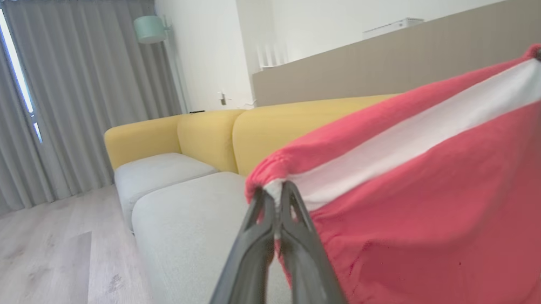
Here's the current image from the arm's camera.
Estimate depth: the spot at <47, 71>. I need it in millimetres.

2662 millimetres

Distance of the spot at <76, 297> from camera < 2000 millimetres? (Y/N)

Y

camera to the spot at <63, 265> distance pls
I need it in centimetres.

141.2 centimetres

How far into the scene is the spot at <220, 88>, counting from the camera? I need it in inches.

87.4 inches

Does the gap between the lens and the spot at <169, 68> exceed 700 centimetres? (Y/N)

N

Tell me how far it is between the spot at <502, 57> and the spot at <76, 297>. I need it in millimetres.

1798 millimetres

